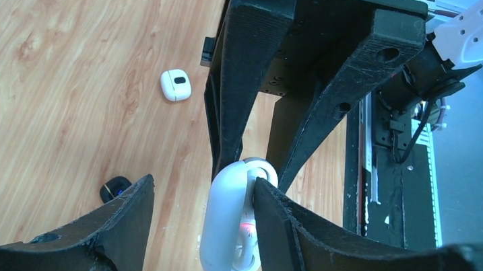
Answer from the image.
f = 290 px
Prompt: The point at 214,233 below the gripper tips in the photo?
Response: Yes.

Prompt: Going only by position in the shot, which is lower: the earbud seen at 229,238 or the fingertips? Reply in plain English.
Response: The earbud seen at 229,238 is lower in the shot.

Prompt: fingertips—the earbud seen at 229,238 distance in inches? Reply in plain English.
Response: That's about 1.2 inches.

